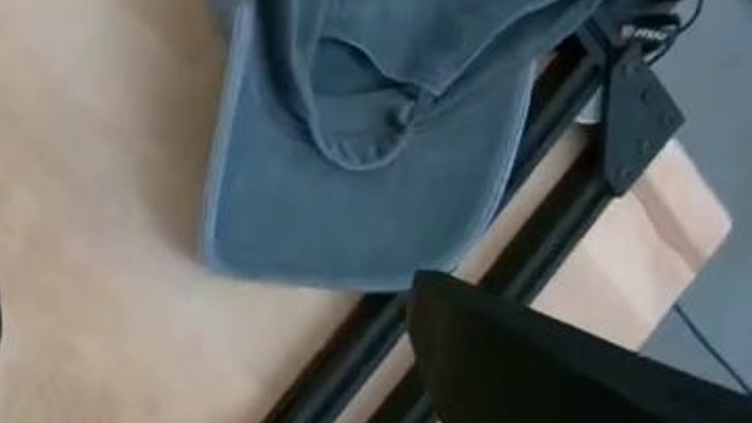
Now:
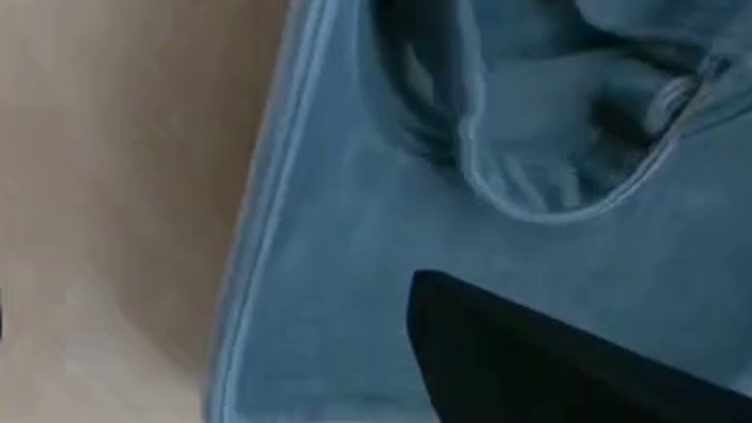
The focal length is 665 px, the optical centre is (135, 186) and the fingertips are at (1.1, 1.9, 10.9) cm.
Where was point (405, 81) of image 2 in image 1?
[290, 106]
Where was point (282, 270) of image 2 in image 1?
[231, 193]
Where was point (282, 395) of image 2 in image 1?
[238, 260]
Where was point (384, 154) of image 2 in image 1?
[280, 139]
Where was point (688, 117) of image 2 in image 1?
[415, 118]
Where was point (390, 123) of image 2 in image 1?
[282, 125]
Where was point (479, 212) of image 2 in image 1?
[329, 166]
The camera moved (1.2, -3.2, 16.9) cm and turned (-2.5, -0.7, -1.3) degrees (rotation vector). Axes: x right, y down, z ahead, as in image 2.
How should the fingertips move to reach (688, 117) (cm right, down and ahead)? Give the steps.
In image 1: (415, 118)
Lens distortion: small
With the camera's turn undone = (415, 118) rotated by (2.5, 0.7, 1.3) degrees = (428, 95)
Parallax in x = 428 - 688 = -260 px
Pixels from centre = 428 - 135 = 293 px
Depth = (focal length * move right - pixels from centre * move ahead) / parallax = (665 * 1.2 - 293 * 16.9) / (-260) = (798 - 4951.7) / (-260) = -4153.7 / (-260) = 16.0 cm
Right of the camera: about 13.5 cm
Down from the camera: about -1.7 cm
Offset = (right, down, depth) - fingertips = (13.5, -1.7, 16.0) - (1.1, 1.9, 10.9) = (12.4, -3.6, 5.1) cm
Between the fingers? no
